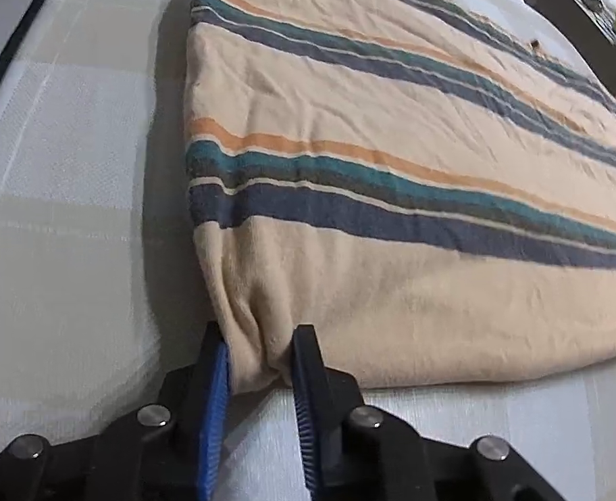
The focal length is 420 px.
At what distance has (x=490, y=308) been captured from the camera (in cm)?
17.7

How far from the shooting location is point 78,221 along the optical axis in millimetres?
126

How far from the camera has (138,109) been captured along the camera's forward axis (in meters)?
0.158

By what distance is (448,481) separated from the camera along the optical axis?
6.7 cm

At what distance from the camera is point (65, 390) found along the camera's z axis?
4.00 inches

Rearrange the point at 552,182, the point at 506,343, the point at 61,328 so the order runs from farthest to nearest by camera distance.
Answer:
the point at 552,182, the point at 506,343, the point at 61,328

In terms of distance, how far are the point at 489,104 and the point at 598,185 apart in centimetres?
13.2

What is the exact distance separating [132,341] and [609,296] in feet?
0.899

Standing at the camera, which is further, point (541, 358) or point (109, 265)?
point (541, 358)

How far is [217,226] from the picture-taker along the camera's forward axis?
5.32 inches

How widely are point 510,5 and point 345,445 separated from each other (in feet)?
2.092

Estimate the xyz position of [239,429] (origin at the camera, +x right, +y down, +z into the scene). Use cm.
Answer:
(-2.0, 5.7, 12.2)

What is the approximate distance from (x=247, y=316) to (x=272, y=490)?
0.187ft

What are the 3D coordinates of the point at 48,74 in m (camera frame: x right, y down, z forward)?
(-0.116, -0.080, 0.150)

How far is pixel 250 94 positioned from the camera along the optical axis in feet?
0.592

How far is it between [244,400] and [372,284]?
0.063 metres

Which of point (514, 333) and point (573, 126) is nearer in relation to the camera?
point (514, 333)

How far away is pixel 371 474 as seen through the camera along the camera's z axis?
0.069 meters

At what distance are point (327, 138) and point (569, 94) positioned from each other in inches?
14.16

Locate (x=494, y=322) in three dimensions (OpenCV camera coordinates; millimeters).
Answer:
(85, 33, 173)

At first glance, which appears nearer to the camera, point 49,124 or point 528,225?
point 49,124

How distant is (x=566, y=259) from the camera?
0.219m

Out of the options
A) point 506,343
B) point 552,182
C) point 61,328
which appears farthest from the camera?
point 552,182
